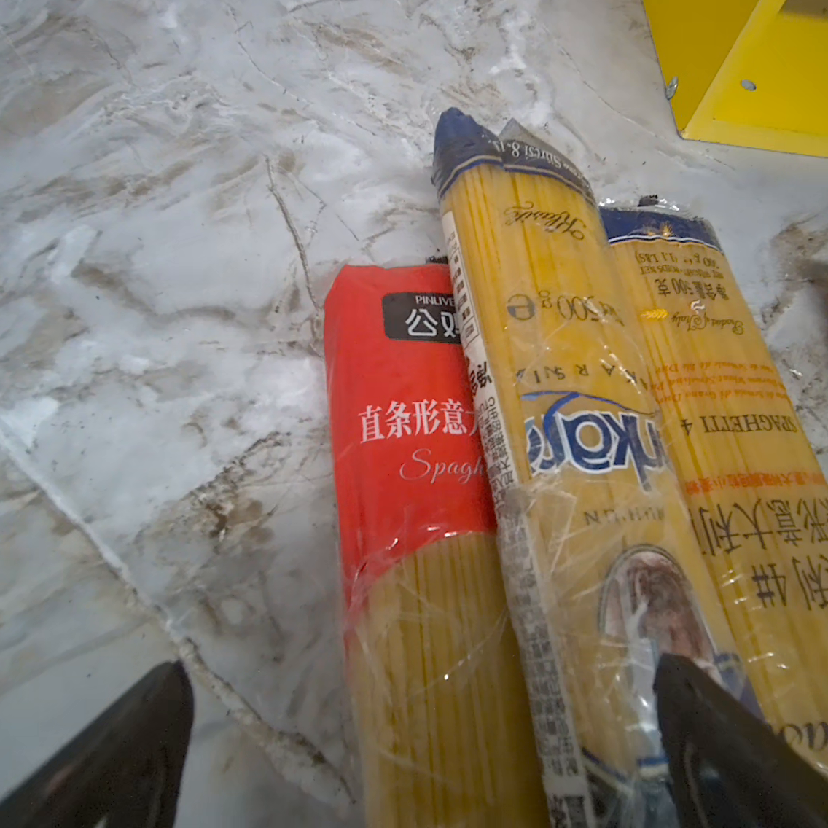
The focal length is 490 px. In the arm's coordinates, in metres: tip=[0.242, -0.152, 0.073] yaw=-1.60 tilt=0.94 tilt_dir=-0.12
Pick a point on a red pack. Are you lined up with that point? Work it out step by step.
Red pack: at (409, 458)
Where the gripper would land if it went straight down: (404, 696)
Offset right in the picture ≈ 0.000 m
Offset up in the picture ≈ 0.060 m
Picture right, in the arm's axes = (cos(yaw), sin(yaw)) = (cos(-1.60), sin(-1.60)) = (-0.029, -1.000)
Picture up, in the arm's axes = (-sin(yaw), cos(yaw)) = (1.000, -0.029)
Move = offset right × picture right + offset up × picture up = 0.000 × (-0.029, -1.000) + 0.060 × (1.000, -0.029) = (0.060, -0.002) m
Target = tip + move = (0.242, -0.152) + (0.060, -0.002) = (0.302, -0.154) m
Length of the move = √(0.060² + (-0.002)²) = 0.060 m
Lined up (within 0.02 m)? 0.060 ≥ 0.02, so no
